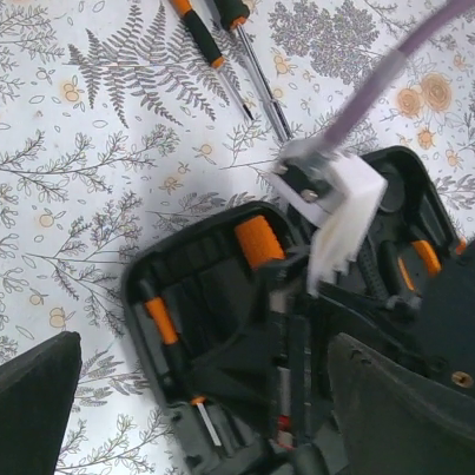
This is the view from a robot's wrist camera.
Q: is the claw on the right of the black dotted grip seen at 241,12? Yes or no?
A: no
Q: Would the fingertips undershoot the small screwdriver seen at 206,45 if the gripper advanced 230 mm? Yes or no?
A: yes
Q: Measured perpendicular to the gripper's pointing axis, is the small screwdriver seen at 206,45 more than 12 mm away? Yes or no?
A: yes
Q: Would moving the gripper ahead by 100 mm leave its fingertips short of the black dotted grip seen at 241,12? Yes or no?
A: yes
